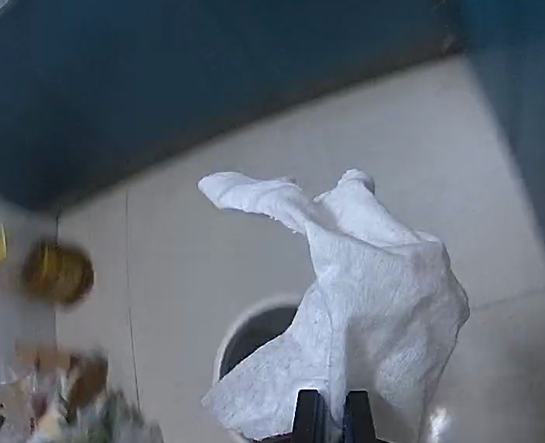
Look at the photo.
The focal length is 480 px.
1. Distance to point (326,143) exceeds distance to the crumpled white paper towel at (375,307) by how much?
994 millimetres
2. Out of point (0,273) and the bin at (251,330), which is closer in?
the bin at (251,330)
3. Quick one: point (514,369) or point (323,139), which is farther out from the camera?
point (323,139)
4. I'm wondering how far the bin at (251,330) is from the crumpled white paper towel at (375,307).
650 millimetres
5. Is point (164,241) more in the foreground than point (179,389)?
no
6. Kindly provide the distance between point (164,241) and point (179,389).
377 millimetres
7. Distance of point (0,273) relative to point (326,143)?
915 millimetres
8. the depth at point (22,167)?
1141 millimetres
